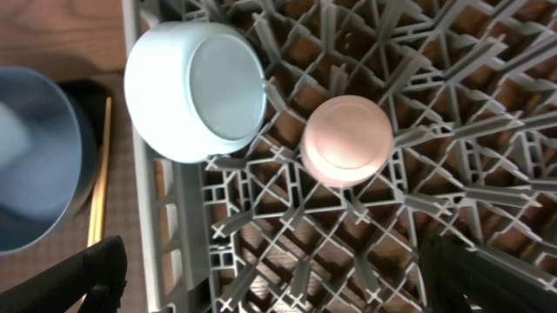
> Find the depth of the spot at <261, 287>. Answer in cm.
The spot at <261, 287> sits about 29.2 cm away.
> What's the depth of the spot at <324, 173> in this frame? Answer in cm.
That's 18.8 cm.
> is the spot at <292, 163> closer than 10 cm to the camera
No.
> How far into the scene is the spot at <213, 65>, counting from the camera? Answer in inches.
It's about 7.9 in away.
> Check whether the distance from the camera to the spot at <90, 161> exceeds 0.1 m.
Yes.
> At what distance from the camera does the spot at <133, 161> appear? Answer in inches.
About 12.8 in.
